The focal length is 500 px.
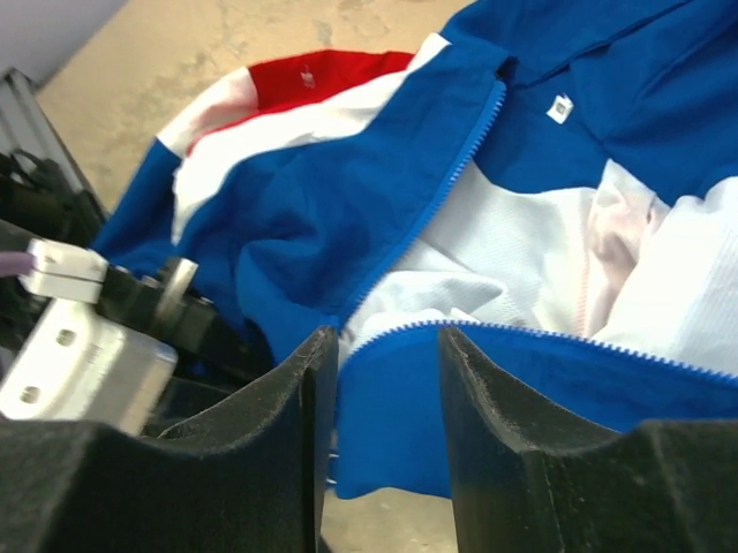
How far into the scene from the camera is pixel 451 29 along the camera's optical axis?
33.4 cm

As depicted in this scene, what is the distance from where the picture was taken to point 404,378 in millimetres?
223

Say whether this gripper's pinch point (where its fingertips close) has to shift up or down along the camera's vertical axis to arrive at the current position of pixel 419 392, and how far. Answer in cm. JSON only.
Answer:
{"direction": "down", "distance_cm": 3.4}

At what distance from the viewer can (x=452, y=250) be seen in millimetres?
325

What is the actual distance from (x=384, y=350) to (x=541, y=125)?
204mm

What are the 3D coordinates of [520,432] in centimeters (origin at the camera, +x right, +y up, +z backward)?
(2.1, -2.2, -6.9)

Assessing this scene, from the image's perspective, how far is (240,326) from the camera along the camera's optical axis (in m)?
0.30

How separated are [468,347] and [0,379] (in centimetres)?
51.0

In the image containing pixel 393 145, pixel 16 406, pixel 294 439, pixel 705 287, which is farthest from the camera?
pixel 393 145

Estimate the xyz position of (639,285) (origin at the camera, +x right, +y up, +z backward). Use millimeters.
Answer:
(128, -4, -230)

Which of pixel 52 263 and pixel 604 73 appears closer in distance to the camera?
pixel 52 263

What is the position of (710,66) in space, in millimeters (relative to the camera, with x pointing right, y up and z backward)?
(205, 126, -289)

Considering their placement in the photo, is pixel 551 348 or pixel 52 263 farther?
pixel 551 348

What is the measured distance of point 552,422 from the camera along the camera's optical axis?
0.247ft

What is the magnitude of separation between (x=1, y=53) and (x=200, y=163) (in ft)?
1.55

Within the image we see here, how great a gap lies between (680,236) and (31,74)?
2.435ft

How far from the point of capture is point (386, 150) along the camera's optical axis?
0.33 metres

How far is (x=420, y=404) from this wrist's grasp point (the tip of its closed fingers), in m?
0.09

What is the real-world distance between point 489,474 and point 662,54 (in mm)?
325

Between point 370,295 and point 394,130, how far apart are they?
4.45 inches

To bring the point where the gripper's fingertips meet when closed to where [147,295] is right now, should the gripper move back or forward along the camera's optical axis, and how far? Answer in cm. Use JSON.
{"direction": "forward", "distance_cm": 4.9}

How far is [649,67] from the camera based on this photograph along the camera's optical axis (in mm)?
299

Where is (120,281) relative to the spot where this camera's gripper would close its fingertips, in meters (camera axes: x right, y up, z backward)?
(-0.096, 0.016, -0.037)

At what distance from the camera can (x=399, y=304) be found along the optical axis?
11.60 inches

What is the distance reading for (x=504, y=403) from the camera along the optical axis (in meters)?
0.09

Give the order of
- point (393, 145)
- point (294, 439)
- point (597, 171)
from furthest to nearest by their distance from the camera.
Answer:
point (393, 145), point (597, 171), point (294, 439)

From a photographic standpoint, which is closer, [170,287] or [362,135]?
[170,287]
